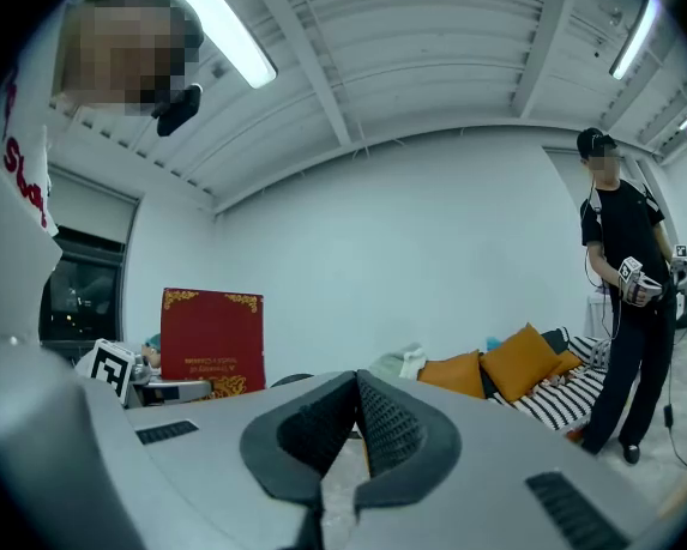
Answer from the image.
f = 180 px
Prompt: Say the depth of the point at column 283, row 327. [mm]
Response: The camera is 1752 millimeters from the point at column 283, row 327.

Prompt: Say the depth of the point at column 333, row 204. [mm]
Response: The camera is 1822 millimeters from the point at column 333, row 204.

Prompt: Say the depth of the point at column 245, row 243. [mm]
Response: The camera is 2105 millimeters from the point at column 245, row 243.

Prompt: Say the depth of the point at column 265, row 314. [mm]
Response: The camera is 1841 millimeters from the point at column 265, row 314.

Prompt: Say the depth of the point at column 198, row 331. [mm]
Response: The camera is 286 millimeters from the point at column 198, row 331.

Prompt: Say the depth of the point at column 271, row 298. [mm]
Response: The camera is 1845 millimeters from the point at column 271, row 298.

